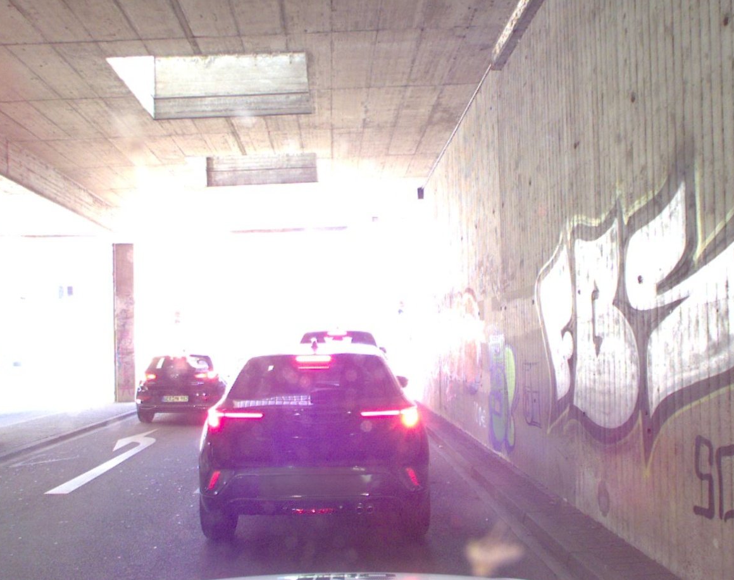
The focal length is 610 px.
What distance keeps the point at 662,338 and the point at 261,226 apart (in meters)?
14.3

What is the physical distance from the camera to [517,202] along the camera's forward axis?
6962 mm

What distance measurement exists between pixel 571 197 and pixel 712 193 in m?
1.95

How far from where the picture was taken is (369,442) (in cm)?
434

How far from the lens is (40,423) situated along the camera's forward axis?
10.9m

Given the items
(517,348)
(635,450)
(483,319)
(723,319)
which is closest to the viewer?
(723,319)

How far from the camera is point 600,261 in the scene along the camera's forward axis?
4.84m

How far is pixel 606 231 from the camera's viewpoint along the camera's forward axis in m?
4.76

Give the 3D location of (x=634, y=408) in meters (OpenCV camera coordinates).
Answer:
(1.82, 0.82, 4.25)

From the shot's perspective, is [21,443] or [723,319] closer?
[723,319]

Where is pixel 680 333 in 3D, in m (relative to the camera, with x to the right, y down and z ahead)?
(1.84, 0.27, 3.70)

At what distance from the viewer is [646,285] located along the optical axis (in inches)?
163

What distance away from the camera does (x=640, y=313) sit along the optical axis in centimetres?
417

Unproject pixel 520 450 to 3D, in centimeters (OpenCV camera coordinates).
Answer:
(169, 178, 683)

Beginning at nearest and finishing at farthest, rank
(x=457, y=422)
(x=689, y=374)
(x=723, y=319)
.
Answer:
1. (x=723, y=319)
2. (x=689, y=374)
3. (x=457, y=422)

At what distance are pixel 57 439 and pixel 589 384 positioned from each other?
324 inches

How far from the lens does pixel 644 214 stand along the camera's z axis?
4.19 m

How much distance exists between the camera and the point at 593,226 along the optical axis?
4.92 m

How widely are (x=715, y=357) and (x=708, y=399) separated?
239 millimetres

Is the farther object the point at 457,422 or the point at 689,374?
the point at 457,422

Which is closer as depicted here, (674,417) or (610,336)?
(674,417)

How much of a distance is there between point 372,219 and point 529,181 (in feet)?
34.3

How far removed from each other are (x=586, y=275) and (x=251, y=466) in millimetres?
3044
